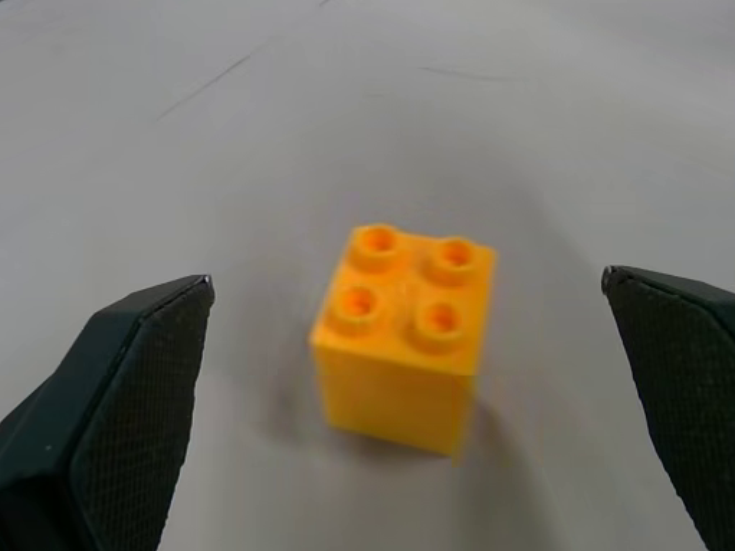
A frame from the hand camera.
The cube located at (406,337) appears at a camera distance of 0.108 m.
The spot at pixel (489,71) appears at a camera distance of 0.222 m.
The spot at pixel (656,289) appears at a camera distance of 0.086 m.
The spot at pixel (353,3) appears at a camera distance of 0.259 m.
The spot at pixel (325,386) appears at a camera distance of 0.118 m.
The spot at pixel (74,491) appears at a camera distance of 0.055 m.
